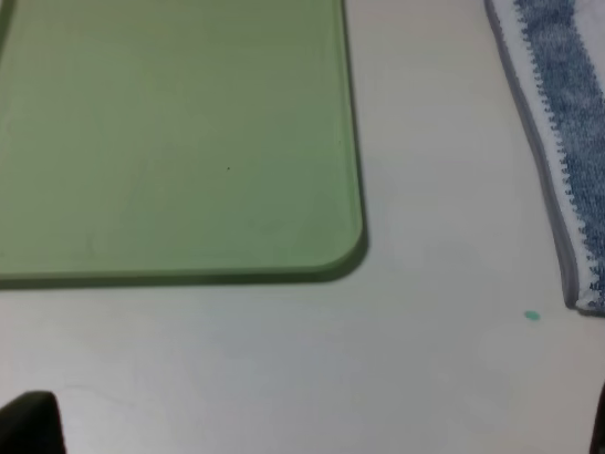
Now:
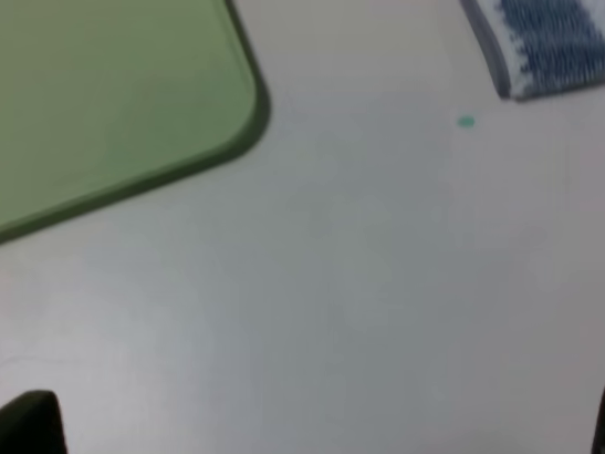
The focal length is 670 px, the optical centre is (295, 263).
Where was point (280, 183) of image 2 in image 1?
[357, 312]
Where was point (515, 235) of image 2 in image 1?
[555, 423]
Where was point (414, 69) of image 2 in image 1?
[497, 257]
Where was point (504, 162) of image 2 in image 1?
[559, 358]
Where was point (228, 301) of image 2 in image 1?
[282, 397]
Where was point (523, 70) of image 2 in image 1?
[592, 287]
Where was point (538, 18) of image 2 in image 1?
out of view
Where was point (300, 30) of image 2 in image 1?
[409, 199]
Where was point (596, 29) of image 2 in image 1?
out of view
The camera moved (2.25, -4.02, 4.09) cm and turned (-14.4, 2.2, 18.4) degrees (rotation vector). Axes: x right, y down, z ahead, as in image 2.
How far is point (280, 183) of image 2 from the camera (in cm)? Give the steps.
In image 1: (357, 312)
Lens distortion: small
Corrected for the turn = (357, 312) rotated by (14.4, -2.2, -18.4) degrees = (318, 127)
Disparity in y = 127 - 183 = -56 px
Pixels from centre = 127 - 263 = -136 px
Depth = (focal length * move down - pixels from centre * move ahead) / disparity = (670 * (-4.02) - (-136) * 4.09) / (-56) = (-2693.4 - (-556.24)) / (-56) = -2137.16 / (-56) = 38.2 cm
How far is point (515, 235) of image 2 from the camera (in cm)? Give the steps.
In image 1: (555, 423)
Lens distortion: small
Corrected for the turn = (555, 423) rotated by (14.4, -2.2, -18.4) degrees = (533, 170)
Disparity in y = 170 - 235 = -65 px
Pixels from centre = 170 - 263 = -93 px
Depth = (focal length * move down - pixels from centre * move ahead) / disparity = (670 * (-4.02) - (-93) * 4.09) / (-65) = (-2693.4 - (-380.37)) / (-65) = -2313.03 / (-65) = 35.6 cm
